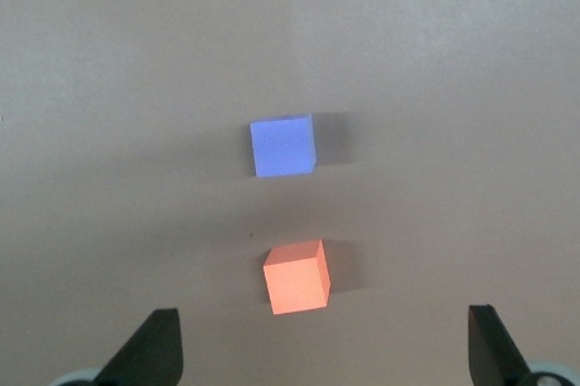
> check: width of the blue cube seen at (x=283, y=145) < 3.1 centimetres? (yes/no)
No.
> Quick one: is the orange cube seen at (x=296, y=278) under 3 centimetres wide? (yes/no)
No.
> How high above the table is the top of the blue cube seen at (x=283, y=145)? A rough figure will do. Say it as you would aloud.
Six centimetres.
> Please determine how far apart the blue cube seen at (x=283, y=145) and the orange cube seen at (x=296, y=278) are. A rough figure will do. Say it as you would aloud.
Fifteen centimetres.
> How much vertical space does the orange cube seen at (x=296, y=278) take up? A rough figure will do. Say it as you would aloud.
Six centimetres.
